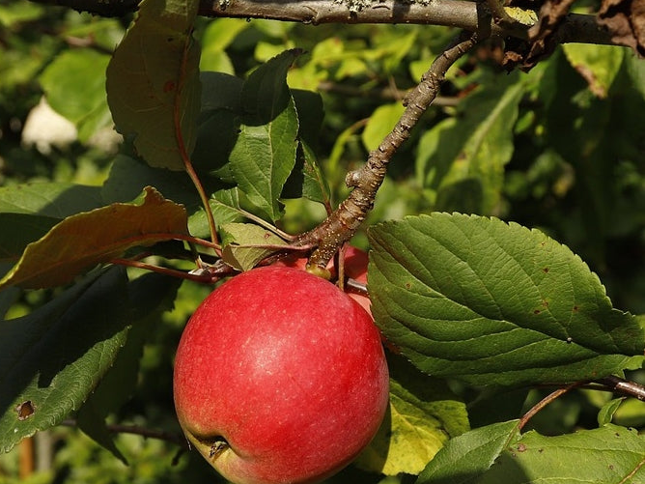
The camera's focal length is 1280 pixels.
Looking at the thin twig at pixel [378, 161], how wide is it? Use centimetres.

0.7 centimeters.

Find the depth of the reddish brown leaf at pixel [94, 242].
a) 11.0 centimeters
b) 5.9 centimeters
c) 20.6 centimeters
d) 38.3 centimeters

d

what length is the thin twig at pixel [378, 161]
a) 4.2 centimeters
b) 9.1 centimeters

b

